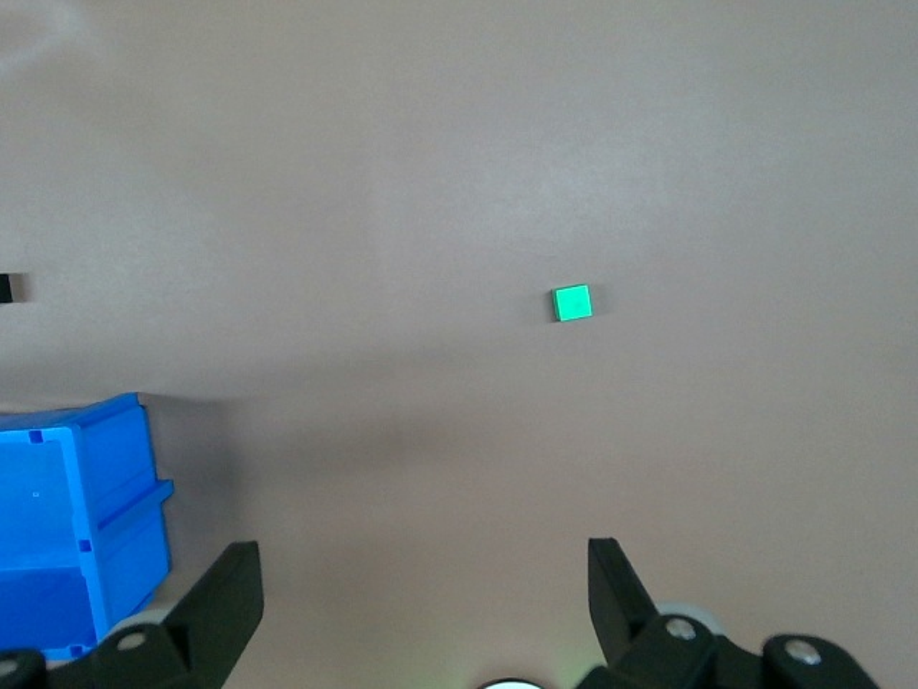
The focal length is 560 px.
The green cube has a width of 4.3 cm.
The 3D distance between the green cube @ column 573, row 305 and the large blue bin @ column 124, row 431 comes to 53.3 cm.
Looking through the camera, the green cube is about 61.6 cm away.
